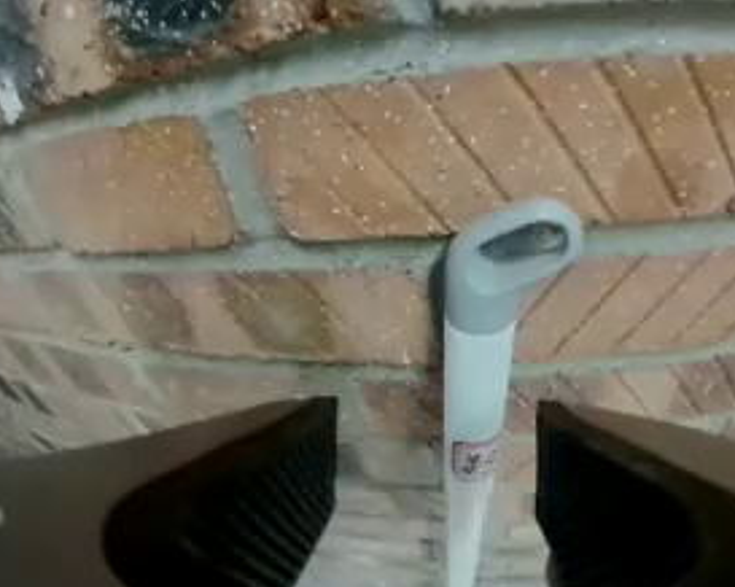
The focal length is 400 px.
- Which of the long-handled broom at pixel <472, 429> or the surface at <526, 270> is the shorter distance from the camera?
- The surface at <526, 270>.
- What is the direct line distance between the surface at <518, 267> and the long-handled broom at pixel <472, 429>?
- Approx. 5.8 centimeters.
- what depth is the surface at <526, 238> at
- Approx. 11.0 centimeters.
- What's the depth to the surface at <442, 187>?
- Approx. 10.9 centimeters.
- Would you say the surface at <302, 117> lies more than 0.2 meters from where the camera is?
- No.
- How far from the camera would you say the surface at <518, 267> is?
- Approx. 11.3 centimeters.
